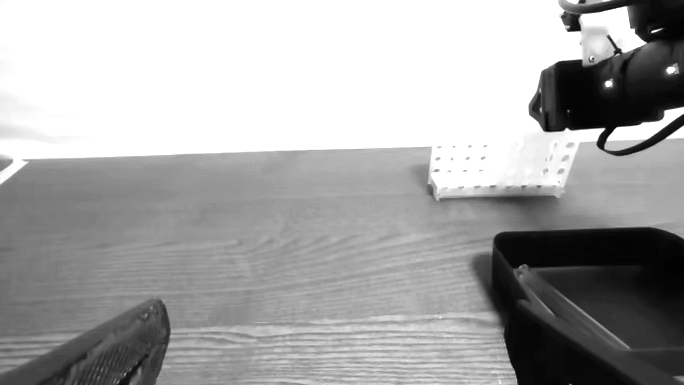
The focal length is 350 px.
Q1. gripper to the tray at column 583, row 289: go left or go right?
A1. Right.

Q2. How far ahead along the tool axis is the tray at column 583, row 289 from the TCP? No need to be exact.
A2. 20 centimetres.

